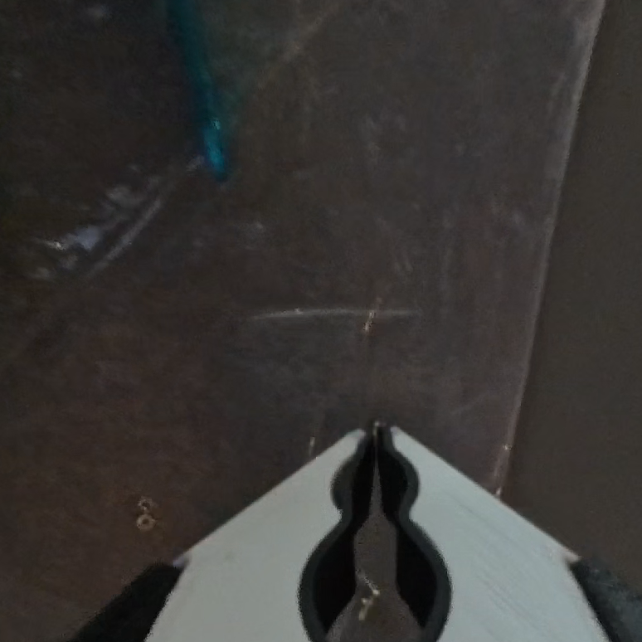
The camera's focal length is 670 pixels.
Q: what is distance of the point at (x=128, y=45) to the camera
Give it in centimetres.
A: That's 15.5 cm.
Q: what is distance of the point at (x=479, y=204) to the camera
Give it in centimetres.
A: That's 16.0 cm.
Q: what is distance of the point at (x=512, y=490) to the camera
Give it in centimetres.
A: That's 16.5 cm.
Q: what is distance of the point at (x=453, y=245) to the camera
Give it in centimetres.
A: That's 16.0 cm.
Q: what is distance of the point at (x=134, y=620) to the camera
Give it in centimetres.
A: That's 8.1 cm.
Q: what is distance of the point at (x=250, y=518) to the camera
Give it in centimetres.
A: That's 10.1 cm.
